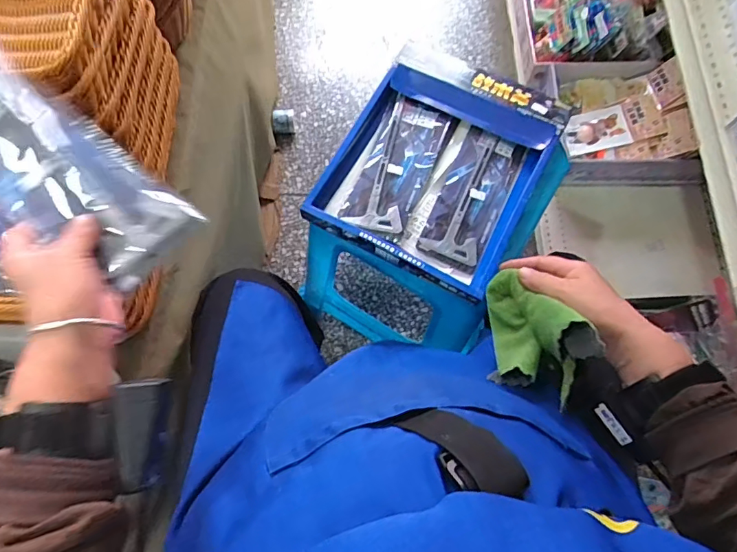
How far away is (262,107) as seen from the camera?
1077mm

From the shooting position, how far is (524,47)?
47.90 inches

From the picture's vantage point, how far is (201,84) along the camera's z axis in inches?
32.22

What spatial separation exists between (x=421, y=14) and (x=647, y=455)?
1.463 m

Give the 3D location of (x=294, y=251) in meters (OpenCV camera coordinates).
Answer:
(-0.178, -0.058, 1.170)

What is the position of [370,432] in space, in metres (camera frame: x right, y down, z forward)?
(0.001, 0.111, 0.347)

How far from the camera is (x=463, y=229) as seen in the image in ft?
2.207

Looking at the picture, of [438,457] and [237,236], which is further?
[237,236]

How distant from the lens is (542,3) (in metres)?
1.249

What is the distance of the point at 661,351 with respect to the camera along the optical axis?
412mm

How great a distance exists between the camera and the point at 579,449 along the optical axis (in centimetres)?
38.8

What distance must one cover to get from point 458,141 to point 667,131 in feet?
1.968

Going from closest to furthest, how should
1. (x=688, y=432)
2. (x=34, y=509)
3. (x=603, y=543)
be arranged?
(x=603, y=543) → (x=34, y=509) → (x=688, y=432)

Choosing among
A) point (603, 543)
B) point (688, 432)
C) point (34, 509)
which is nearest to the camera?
point (603, 543)

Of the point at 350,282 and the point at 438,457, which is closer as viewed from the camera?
the point at 438,457

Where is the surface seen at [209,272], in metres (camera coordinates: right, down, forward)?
(-0.258, -0.006, 0.787)

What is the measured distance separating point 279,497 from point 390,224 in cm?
40.9

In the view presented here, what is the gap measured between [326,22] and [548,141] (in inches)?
40.76

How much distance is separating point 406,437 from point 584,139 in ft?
3.228

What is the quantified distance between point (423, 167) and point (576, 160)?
58.1cm

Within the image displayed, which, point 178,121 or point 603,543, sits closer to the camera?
point 603,543

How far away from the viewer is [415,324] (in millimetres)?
1119

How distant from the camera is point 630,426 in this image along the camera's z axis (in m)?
0.438
